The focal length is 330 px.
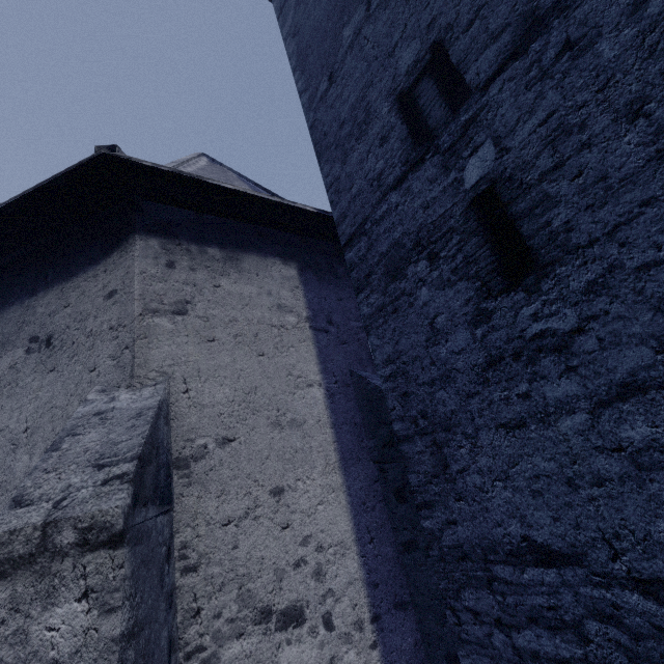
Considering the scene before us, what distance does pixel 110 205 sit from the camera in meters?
3.87

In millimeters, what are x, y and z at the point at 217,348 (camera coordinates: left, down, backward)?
(1251, 175, -3623)

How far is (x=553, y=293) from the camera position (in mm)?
2229

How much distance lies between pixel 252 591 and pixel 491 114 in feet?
14.5

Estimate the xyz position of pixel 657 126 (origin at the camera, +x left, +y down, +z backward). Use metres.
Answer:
(-1.80, -1.14, -1.84)

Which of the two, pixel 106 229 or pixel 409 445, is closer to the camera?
pixel 409 445

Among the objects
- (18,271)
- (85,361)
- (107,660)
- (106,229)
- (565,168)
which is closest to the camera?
(107,660)

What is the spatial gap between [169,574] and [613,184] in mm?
3999

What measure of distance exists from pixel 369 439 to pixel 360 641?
1873mm

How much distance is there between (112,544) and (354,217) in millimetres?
3723

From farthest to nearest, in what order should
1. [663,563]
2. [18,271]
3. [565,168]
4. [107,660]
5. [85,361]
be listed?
[18,271], [85,361], [565,168], [663,563], [107,660]

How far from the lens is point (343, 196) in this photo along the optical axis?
14.0 ft

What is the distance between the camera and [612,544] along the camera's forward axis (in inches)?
75.8

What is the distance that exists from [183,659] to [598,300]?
379cm

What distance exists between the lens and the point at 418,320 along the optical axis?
10.4 feet

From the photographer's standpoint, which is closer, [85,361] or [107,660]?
[107,660]

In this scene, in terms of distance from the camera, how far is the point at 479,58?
108 inches

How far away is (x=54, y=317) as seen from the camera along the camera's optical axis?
3.69m

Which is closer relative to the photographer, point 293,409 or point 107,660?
point 107,660

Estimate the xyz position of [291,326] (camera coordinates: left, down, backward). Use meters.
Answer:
(0.53, -0.07, -4.27)

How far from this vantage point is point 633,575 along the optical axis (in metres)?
1.85

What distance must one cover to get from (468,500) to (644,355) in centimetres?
162

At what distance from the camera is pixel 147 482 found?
2.29 metres
